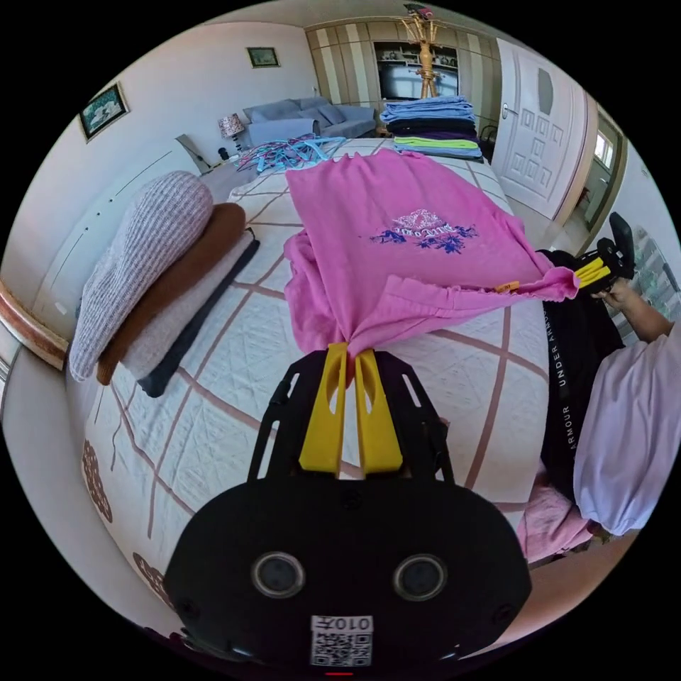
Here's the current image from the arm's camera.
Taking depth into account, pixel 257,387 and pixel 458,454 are 29.6 cm apart.
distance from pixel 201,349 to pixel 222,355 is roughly 6.2 cm
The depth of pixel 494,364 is 24.1 cm.
